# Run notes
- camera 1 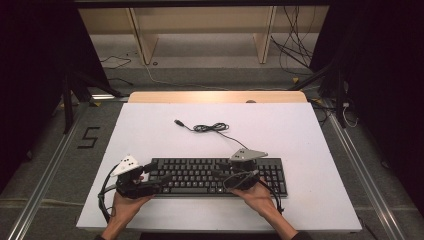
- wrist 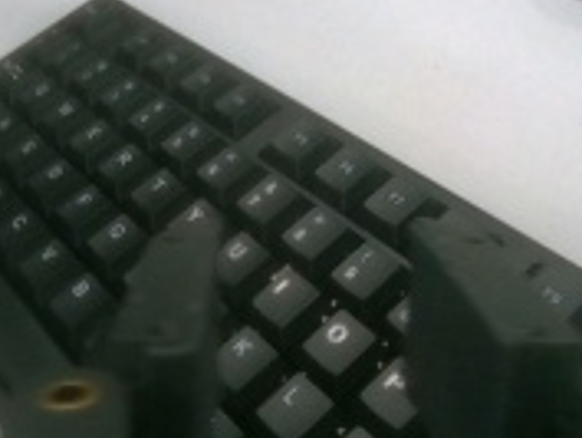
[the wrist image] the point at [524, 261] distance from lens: 178 mm
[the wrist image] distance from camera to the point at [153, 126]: 231 mm
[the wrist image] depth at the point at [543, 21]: 270 mm
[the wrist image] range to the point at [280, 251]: 194 mm
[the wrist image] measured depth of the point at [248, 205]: 201 mm
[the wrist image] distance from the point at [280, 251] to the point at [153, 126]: 68 mm
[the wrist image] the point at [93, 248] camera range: 201 mm
